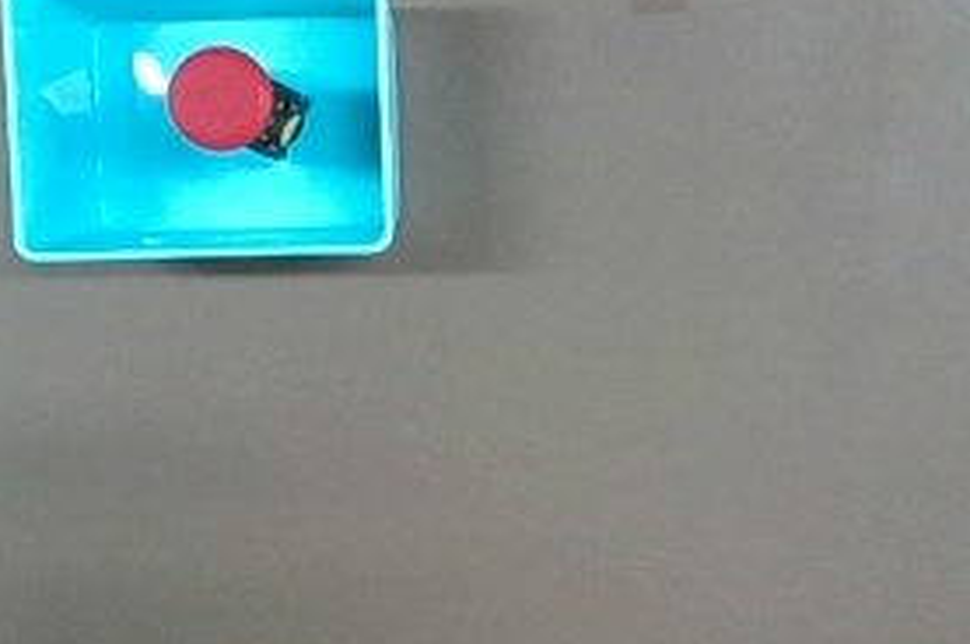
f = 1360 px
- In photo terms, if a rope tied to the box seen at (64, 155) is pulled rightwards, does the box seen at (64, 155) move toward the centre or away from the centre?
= toward the centre
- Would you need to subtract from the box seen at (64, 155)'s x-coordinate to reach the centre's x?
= no
